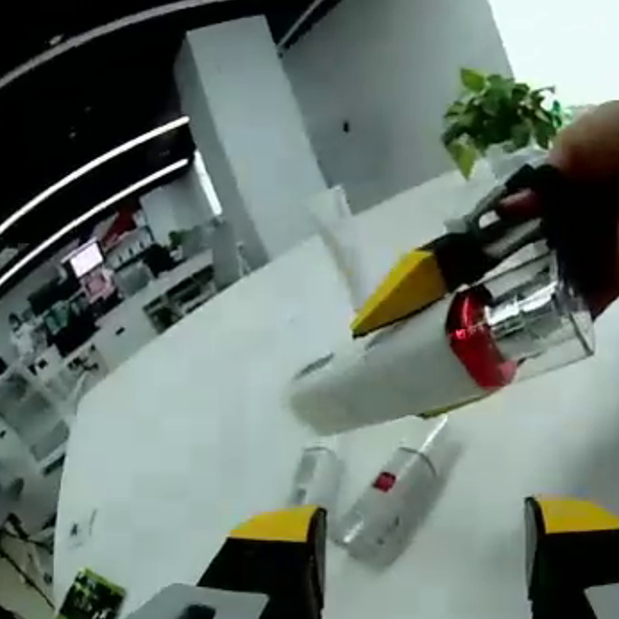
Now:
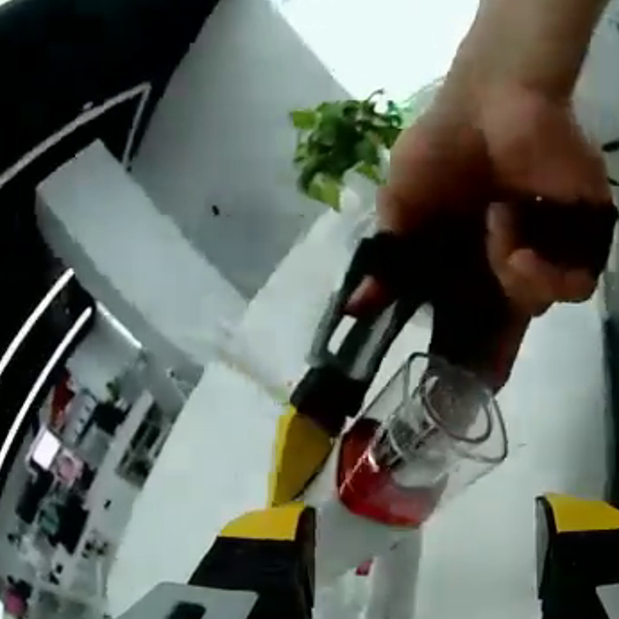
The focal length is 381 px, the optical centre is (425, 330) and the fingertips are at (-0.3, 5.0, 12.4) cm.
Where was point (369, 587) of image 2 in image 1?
[378, 505]
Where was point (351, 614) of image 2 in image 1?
[347, 523]
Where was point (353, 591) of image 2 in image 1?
[361, 497]
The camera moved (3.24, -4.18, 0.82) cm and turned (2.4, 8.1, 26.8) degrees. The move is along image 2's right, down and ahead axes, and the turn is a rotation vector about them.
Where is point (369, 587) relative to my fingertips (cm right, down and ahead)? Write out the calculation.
Match in image 1: (378, 505)
Lens distortion: too large to triangulate
Depth ≈ 20.3 cm
Right of the camera ≈ -3.6 cm
Down from the camera ≈ 16.6 cm
From the fingertips = (right, down, depth) − fingertips = (-3.6, 16.6, 20.3) − (-0.3, 5.0, 12.4) = (-3.3, 11.6, 7.9) cm
If I closed now, would that point be between the fingertips? no
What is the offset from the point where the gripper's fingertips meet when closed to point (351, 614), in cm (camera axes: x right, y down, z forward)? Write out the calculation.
Match in image 1: (347, 523)
Lens distortion: too large to triangulate
Depth ≈ 19.5 cm
Right of the camera ≈ -4.9 cm
Down from the camera ≈ 18.7 cm
From the fingertips = (right, down, depth) − fingertips = (-4.9, 18.7, 19.5) − (-0.3, 5.0, 12.4) = (-4.6, 13.7, 7.1) cm
If I closed now, would that point be between the fingertips? no
